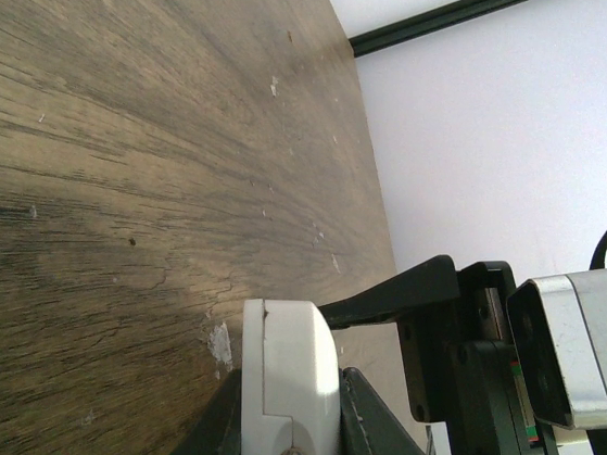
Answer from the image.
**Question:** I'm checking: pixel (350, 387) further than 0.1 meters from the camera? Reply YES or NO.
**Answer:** NO

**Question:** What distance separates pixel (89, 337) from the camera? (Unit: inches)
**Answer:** approximately 4 inches

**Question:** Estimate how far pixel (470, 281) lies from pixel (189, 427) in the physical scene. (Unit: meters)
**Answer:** approximately 0.13 meters

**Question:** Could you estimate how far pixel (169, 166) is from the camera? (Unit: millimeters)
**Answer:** approximately 155 millimeters

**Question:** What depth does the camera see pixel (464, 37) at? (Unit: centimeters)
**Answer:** approximately 80 centimeters

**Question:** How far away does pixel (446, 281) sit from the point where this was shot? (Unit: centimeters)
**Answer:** approximately 18 centimeters

